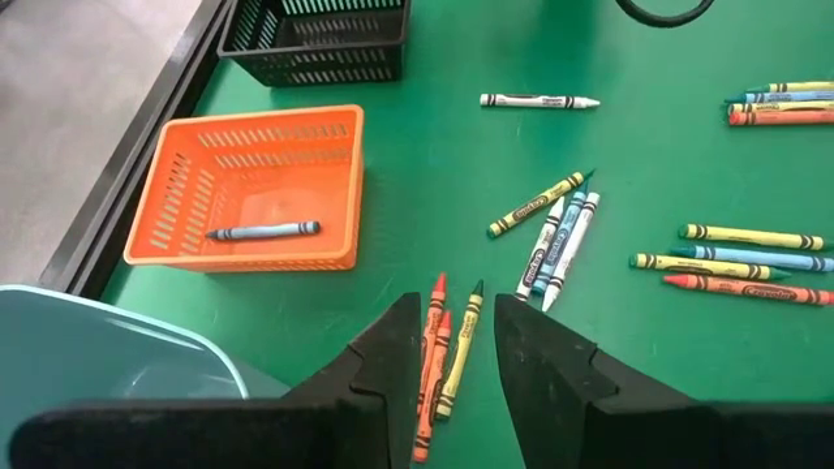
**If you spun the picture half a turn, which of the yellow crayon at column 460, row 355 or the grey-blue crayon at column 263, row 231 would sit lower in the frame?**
The grey-blue crayon

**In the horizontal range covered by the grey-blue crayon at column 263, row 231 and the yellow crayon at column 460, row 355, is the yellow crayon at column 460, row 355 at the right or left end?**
Right

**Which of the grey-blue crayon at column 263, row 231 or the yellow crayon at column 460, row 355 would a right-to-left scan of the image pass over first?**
The yellow crayon

